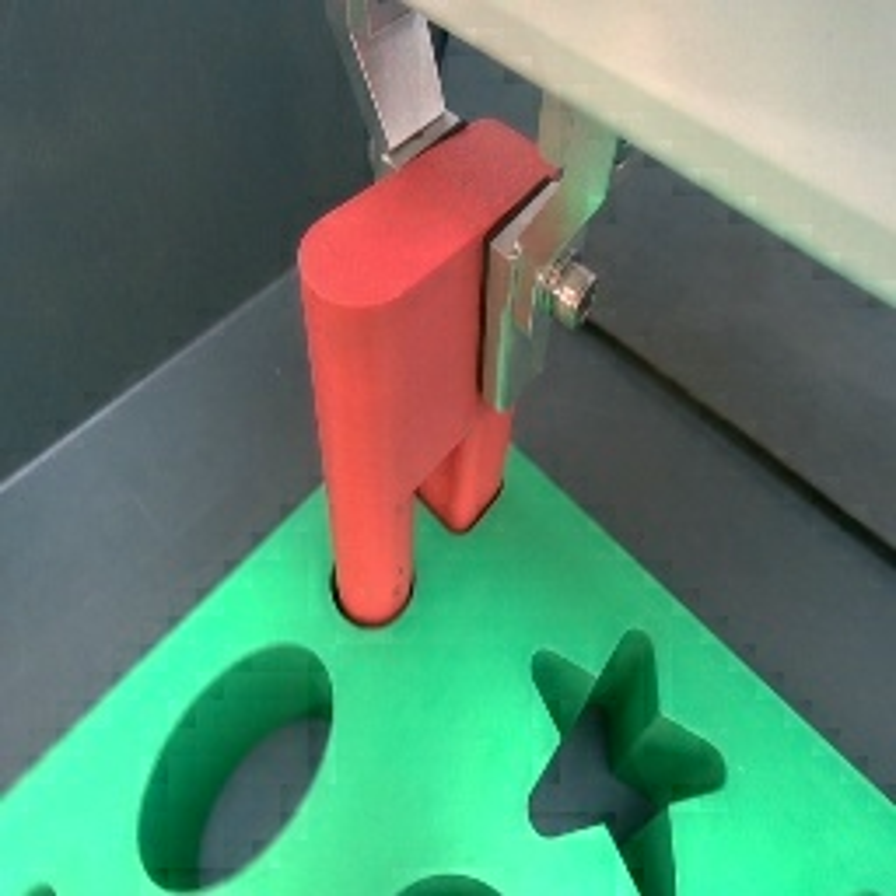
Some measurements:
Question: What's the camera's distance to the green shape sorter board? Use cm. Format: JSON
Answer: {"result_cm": 15.4}

